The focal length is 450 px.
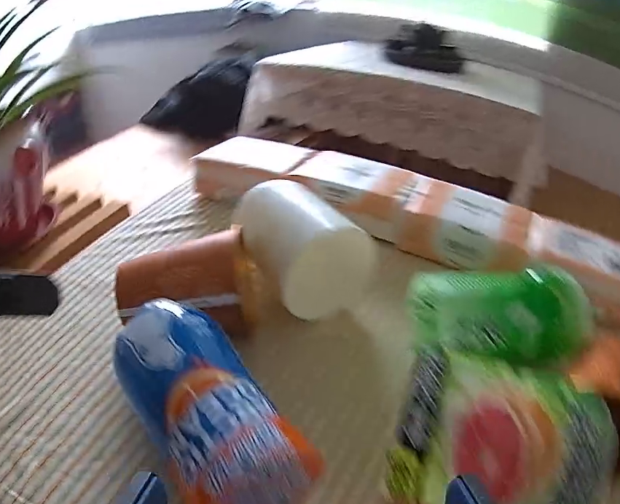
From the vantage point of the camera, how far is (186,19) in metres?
1.90

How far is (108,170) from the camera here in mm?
1342

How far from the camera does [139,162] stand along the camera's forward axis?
1376 millimetres

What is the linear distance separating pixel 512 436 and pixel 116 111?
2.72 metres

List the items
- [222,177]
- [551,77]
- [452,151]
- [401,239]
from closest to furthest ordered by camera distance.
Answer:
[401,239] → [222,177] → [452,151] → [551,77]

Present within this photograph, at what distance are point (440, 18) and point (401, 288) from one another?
1.50 m

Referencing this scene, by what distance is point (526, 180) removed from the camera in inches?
37.26

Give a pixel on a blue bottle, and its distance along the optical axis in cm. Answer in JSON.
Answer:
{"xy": [216, 416], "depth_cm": 17.9}

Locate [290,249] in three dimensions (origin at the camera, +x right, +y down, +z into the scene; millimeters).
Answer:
(-13, -2, 293)

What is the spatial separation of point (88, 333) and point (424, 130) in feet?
3.00

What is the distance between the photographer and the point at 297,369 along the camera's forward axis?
28.7cm

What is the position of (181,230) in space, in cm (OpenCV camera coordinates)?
(-12.3, -2.4, 42.6)

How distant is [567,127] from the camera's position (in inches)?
56.84

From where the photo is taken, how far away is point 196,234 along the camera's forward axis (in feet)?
1.38

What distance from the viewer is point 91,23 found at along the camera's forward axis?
2173 mm

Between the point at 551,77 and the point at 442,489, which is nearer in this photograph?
the point at 442,489

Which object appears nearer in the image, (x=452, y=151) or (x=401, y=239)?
(x=401, y=239)

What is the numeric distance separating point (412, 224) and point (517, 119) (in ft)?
2.29
